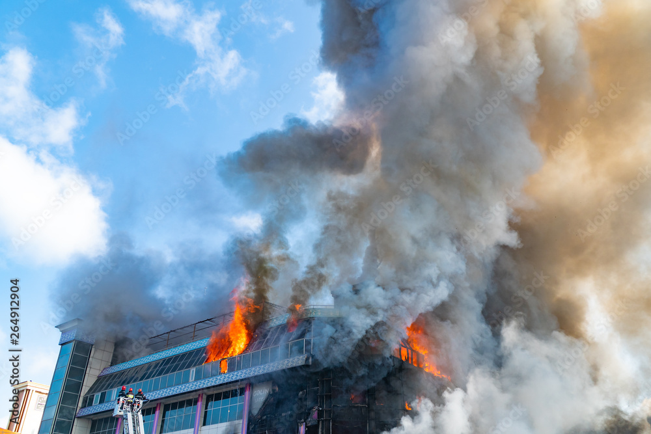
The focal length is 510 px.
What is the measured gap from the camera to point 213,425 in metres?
45.8

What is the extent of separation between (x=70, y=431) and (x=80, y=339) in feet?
33.8

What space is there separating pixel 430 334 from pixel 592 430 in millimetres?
15381

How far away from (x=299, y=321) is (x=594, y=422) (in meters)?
26.8

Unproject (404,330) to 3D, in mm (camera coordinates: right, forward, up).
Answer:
(6893, 44125, -9871)

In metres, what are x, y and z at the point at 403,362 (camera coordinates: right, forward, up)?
(6.66, 43.38, -12.49)

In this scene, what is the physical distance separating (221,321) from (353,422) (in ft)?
75.2

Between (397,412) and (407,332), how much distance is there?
27.8 feet

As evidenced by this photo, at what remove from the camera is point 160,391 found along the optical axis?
50.7 metres

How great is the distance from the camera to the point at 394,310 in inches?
1710

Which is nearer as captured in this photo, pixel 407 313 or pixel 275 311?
pixel 407 313

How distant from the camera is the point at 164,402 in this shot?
168 ft

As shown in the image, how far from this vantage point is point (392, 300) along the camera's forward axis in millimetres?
43844

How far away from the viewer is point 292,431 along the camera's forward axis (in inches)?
1583

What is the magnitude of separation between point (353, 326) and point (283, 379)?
758 centimetres

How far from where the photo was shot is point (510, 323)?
51.7 m

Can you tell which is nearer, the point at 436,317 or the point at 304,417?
the point at 304,417

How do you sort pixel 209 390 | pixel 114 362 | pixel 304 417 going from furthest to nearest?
pixel 114 362
pixel 209 390
pixel 304 417

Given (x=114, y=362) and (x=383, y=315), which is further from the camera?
(x=114, y=362)

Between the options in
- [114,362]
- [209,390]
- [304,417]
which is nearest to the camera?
[304,417]

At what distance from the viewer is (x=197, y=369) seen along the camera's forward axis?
49.4 m

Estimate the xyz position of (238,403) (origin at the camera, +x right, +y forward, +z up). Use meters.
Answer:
(-7.74, 45.09, -16.58)

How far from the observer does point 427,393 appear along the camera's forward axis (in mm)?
44594
